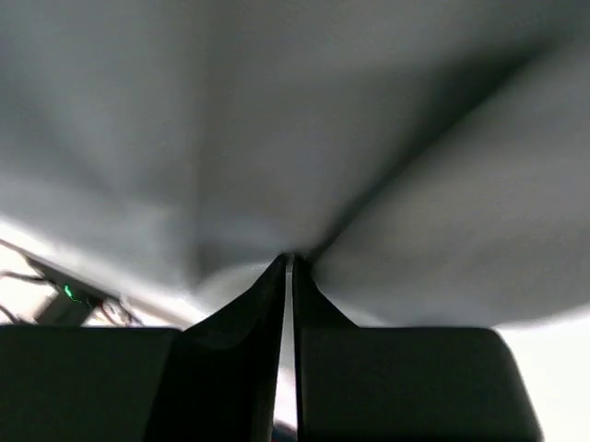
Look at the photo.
<question>what depth is point x=454, y=250 at
Give it in cm.</question>
<answer>Approximately 11.7 centimeters.</answer>
<question>Straight-line distance, point x=158, y=149 to point x=392, y=96, in cm?</question>
<answer>Approximately 10.5 centimeters.</answer>
<question>From this vantage point, how far off is point x=168, y=255, in cm?</question>
<answer>Approximately 24.3 centimeters.</answer>
<question>Point x=168, y=255 and point x=565, y=104: distance, in cm?</question>
<answer>Approximately 22.8 centimeters.</answer>
<question>Need depth of point x=565, y=104 from the camera. Give it in cm.</question>
<answer>Approximately 7.2 centimeters.</answer>
<question>Between point x=524, y=280 and point x=158, y=149, how much farther out is the latter, in cm?</question>
<answer>Approximately 3.8 centimeters.</answer>
<question>what is distance between point x=364, y=122 and point x=524, y=280
Give it in cm.</question>
<answer>Approximately 7.3 centimeters.</answer>
